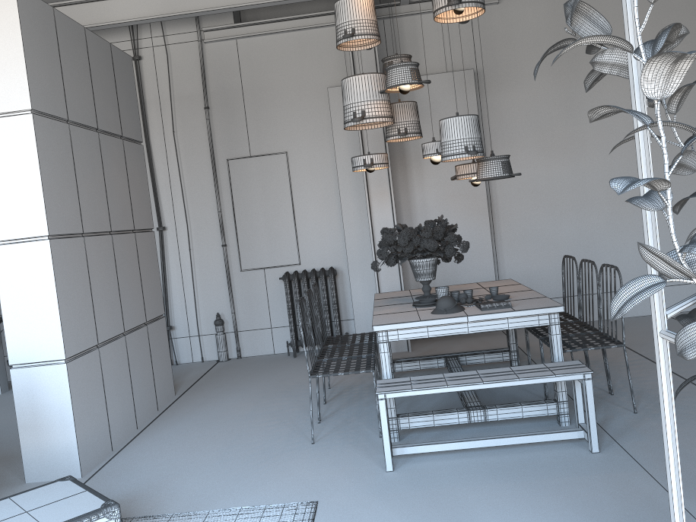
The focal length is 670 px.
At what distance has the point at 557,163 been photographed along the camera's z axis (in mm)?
7724

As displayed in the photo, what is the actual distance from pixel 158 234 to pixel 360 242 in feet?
7.95

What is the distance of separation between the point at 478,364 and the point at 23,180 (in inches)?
165

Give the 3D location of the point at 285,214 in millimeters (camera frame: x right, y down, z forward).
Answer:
(-734, -541, 7913)

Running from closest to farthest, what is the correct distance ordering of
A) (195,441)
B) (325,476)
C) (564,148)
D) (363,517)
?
(363,517), (325,476), (195,441), (564,148)

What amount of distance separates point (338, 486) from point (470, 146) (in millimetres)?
2396

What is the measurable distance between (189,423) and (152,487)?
133cm

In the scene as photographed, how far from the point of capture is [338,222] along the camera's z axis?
7.90m

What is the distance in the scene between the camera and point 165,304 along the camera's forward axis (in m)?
8.00

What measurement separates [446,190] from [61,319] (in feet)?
15.0

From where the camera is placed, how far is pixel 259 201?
26.0 feet

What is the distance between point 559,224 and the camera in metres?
7.77

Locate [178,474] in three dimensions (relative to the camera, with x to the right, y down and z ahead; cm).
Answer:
(-109, 137, 434)

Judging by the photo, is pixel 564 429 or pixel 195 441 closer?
pixel 564 429

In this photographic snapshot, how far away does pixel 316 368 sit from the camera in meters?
4.84

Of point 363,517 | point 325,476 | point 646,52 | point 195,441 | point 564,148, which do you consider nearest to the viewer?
point 646,52

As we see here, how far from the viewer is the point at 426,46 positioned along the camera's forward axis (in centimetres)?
770

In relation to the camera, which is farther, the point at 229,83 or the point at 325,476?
the point at 229,83

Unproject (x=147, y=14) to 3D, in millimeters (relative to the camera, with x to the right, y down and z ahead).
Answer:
(-2155, -2650, 7204)

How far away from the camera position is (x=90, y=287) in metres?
4.91

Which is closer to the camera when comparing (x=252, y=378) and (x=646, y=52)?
(x=646, y=52)

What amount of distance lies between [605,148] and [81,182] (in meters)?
5.65

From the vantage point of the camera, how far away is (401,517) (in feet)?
11.1
